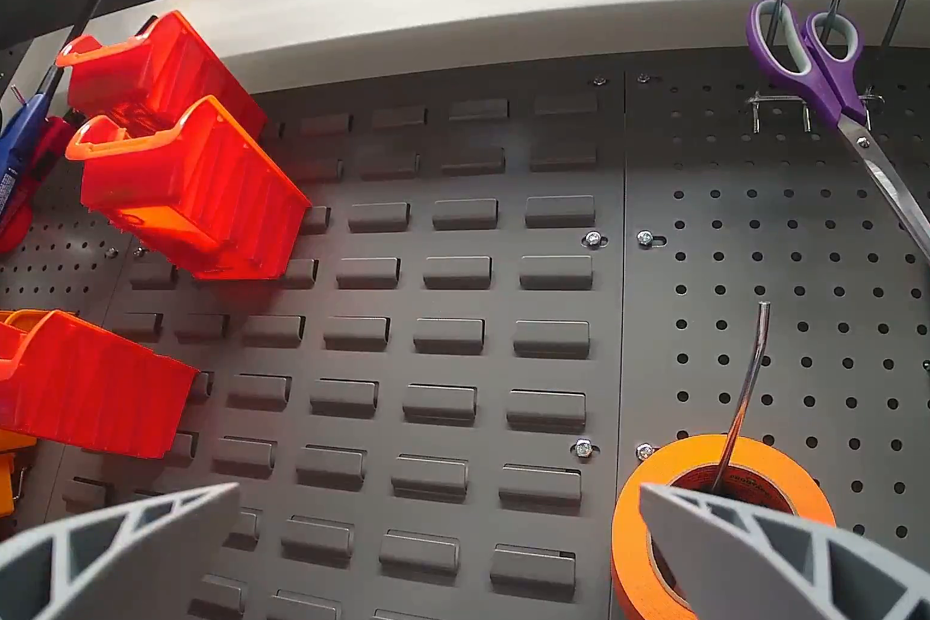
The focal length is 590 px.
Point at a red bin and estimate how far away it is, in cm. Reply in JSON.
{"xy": [196, 188], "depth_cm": 37.1}
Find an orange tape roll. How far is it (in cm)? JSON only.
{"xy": [768, 478], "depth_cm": 29.4}
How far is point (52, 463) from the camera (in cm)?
48.3
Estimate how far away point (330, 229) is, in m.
0.488
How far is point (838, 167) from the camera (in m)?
0.388
